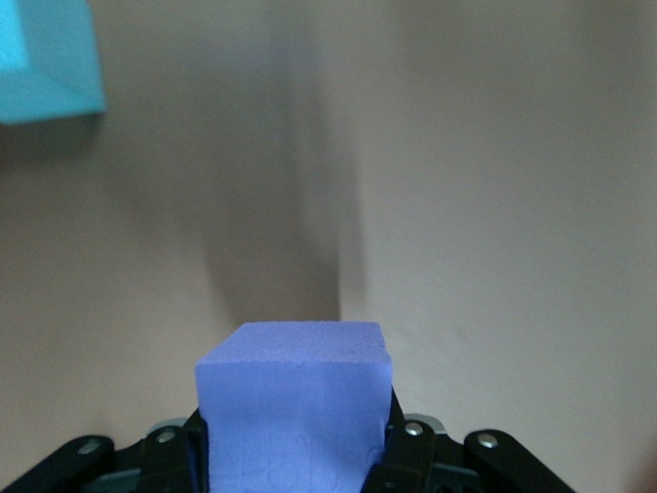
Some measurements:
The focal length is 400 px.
the spot at (x=433, y=356) observed depth - 9.4 inches
sensor-to-light blue block at (x=45, y=57) distance - 7.0 inches
Euclidean distance the spot at (x=433, y=356) to the purple block at (x=292, y=395) - 5.7 inches
the spot at (x=469, y=348) distance from lens - 9.4 inches
the spot at (x=285, y=90) depth (from camera) - 9.0 inches
the purple block at (x=292, y=395) depth from viewpoint - 4.6 inches
